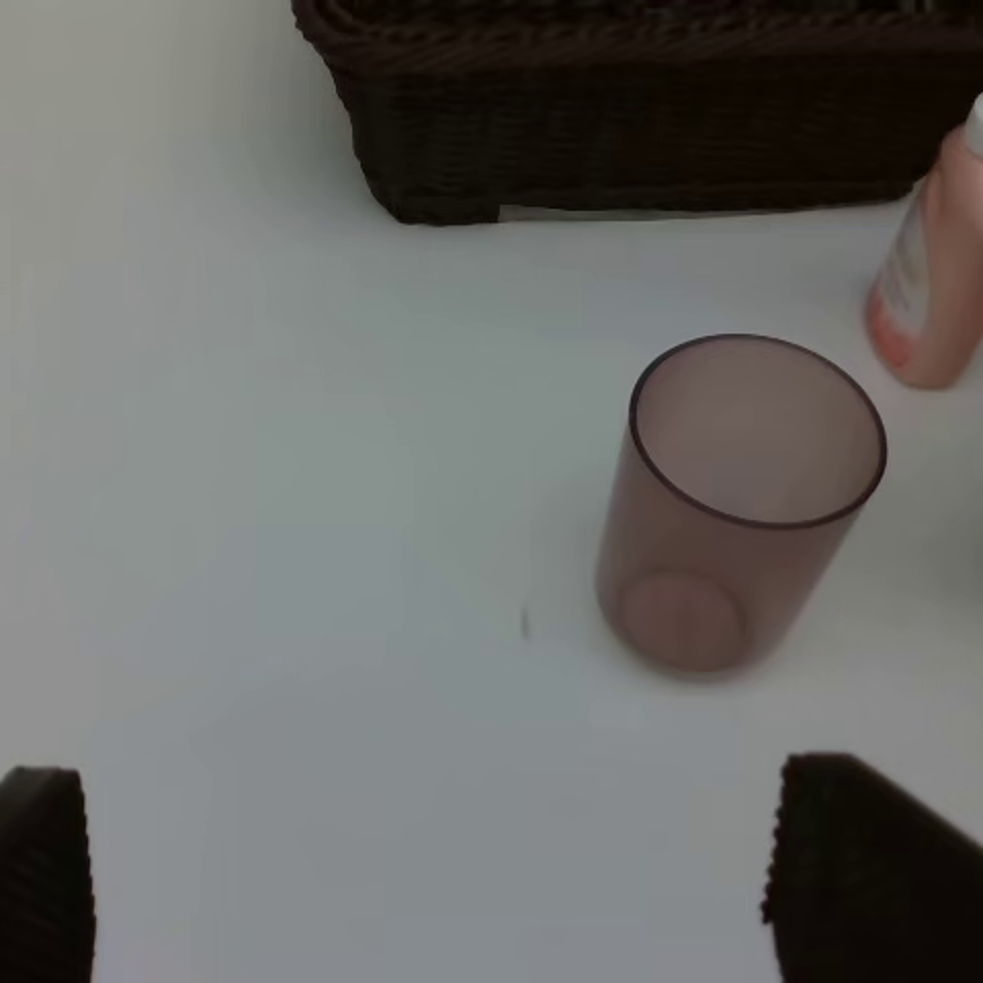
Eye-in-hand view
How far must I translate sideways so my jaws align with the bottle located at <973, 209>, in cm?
right by 19.1

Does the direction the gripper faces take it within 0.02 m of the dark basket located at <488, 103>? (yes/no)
No.

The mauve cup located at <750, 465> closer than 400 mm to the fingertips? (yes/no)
Yes.

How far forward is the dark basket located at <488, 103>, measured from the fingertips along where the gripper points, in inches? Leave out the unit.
15.2

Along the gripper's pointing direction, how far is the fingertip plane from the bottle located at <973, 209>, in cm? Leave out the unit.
32.0

